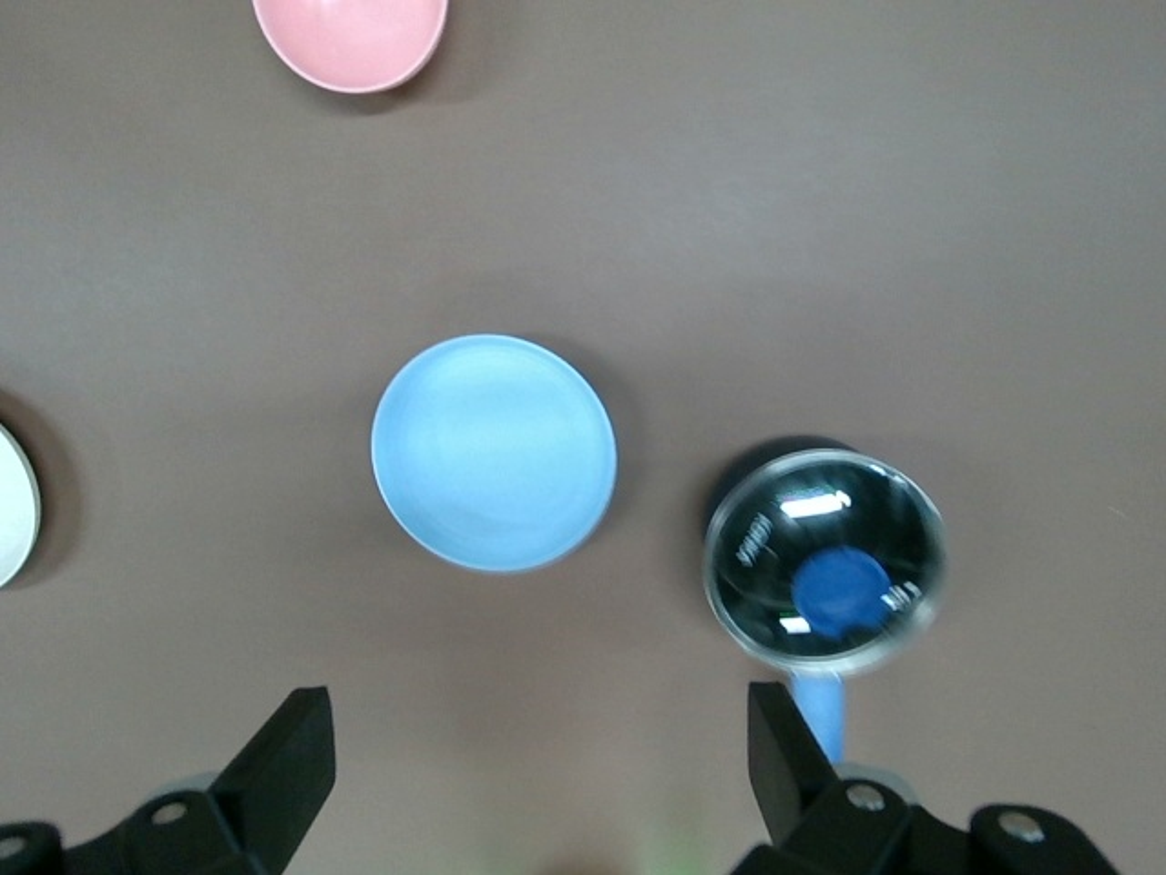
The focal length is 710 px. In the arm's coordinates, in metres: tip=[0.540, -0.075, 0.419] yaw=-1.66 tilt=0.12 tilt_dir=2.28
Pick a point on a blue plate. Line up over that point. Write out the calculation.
Blue plate: pixel (496, 452)
Going straight down, the gripper lands at: (613, 408)
Offset right in the image ~ -0.098 m
Offset up in the image ~ -0.038 m
Image right, in the arm's axes = (cos(yaw), sin(yaw)) = (cos(-1.66), sin(-1.66)) = (-0.089, -0.996)
Image up, in the arm's axes = (-sin(yaw), cos(yaw)) = (0.996, -0.089)
Move = offset right * image right + offset up * image up = -0.098 * (-0.089, -0.996) + (-0.038) * (0.996, -0.089) = (-0.029, 0.101) m
New position = tip + move = (0.540, -0.075) + (-0.029, 0.101) = (0.511, 0.026) m
Distance to move = sqrt((-0.029)**2 + 0.101**2) = 0.105 m
Lined up to begin with (within 0.02 m)? 0.105 >= 0.02, so no
